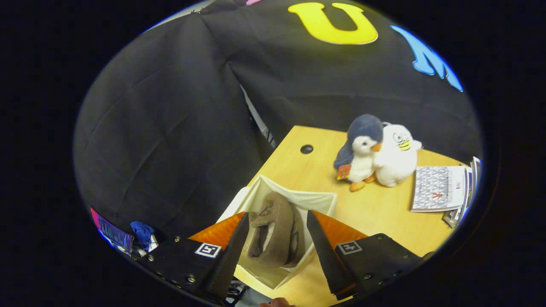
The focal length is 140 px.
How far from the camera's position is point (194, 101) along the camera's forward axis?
60.0cm

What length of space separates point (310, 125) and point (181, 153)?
0.73m

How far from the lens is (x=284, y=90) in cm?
63.2

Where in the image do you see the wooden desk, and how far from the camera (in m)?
(384,217), 0.279 m

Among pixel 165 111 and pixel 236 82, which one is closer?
pixel 165 111

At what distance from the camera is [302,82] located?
0.54 metres

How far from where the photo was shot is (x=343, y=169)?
338 millimetres

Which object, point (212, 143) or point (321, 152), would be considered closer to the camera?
point (321, 152)

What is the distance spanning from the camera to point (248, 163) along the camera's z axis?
3.312 feet

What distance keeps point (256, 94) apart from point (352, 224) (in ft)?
2.82

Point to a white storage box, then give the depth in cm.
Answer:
(298, 198), 29.3 cm

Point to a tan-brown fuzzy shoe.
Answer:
(273, 228)

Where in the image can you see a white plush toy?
(396, 155)

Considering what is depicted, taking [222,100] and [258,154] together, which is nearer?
[222,100]

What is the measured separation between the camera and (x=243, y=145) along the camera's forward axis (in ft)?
3.04

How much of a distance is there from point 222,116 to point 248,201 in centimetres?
64.5

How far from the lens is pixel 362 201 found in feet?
1.14

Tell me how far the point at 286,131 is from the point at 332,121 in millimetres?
335

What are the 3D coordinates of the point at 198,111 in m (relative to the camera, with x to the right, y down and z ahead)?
(-0.429, -0.301, 0.637)

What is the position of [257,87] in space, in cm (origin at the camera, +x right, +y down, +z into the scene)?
(-11.3, -47.2, 69.9)

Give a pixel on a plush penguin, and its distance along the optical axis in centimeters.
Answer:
[360,149], 28.6 centimeters

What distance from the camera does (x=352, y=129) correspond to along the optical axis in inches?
11.25
